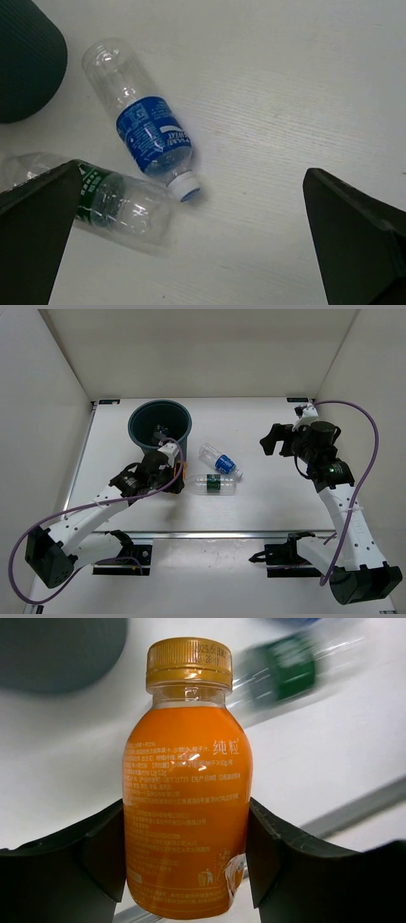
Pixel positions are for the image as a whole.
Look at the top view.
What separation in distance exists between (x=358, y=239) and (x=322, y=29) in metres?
0.390

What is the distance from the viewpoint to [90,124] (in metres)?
0.483

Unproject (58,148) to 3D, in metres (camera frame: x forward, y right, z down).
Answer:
(0.488, -0.188, -0.006)

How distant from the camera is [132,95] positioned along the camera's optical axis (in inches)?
16.19

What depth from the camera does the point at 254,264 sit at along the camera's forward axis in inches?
15.61

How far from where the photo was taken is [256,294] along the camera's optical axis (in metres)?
0.390

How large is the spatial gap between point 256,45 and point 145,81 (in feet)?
0.469

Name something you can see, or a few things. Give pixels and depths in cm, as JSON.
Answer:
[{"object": "blue-label bottle", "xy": [148, 129], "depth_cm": 39.1}, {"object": "green-label bottle", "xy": [107, 198], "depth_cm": 38.8}]

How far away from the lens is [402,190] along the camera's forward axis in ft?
1.235

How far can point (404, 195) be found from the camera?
37.5 centimetres

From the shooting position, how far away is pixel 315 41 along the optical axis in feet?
1.423

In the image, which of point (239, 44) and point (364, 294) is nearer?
point (364, 294)

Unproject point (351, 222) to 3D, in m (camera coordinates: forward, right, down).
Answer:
(0.103, 0.041, 0.019)

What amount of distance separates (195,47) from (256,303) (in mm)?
307

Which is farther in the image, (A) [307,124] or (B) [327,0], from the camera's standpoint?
(B) [327,0]

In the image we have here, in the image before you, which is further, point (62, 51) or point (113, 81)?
point (62, 51)

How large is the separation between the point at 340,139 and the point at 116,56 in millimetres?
270

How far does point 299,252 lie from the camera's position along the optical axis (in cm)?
38.8
